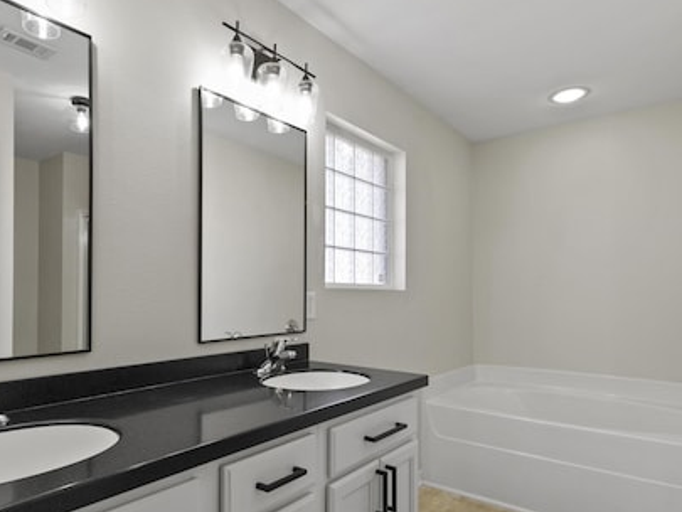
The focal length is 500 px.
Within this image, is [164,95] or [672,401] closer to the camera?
[164,95]

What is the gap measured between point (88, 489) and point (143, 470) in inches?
4.3

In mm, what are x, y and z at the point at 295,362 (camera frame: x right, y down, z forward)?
(-197, 450, 2083)

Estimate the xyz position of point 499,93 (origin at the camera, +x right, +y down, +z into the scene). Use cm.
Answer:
(92, -96, 319)

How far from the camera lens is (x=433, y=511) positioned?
9.03 ft

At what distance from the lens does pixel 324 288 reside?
234 centimetres

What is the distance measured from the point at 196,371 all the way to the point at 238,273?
15.9 inches

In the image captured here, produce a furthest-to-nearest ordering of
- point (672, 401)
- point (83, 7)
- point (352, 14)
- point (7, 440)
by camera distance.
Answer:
point (672, 401) > point (352, 14) > point (83, 7) > point (7, 440)

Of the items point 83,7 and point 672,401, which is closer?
point 83,7

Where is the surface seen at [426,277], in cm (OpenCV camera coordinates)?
(53, 14, 333)

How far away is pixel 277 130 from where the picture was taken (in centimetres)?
208

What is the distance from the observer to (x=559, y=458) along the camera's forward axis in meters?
2.74

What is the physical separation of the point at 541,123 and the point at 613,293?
4.11ft

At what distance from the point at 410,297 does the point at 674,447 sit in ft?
4.67

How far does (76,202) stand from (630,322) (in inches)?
135

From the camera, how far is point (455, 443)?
9.94 feet

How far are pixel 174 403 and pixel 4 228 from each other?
0.63 meters

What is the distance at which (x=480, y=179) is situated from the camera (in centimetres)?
411

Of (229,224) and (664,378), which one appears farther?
(664,378)

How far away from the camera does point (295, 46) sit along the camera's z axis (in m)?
2.22

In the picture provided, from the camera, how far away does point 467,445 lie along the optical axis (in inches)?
118

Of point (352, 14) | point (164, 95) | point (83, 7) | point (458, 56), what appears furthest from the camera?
point (458, 56)

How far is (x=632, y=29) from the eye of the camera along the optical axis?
251 centimetres
